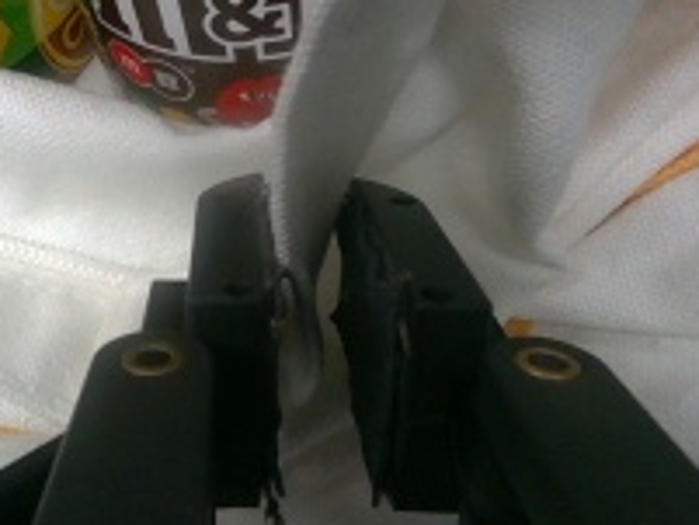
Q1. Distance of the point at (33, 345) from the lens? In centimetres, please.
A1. Approx. 8.9 cm.

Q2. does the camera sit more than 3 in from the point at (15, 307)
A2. Yep.

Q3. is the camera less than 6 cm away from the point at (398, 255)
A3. Nope.

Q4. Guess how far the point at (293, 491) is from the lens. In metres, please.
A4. Approx. 0.101 m.

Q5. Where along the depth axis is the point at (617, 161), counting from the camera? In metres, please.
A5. Approx. 0.116 m.

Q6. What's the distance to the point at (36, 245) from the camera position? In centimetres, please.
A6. Approx. 11.3 cm.

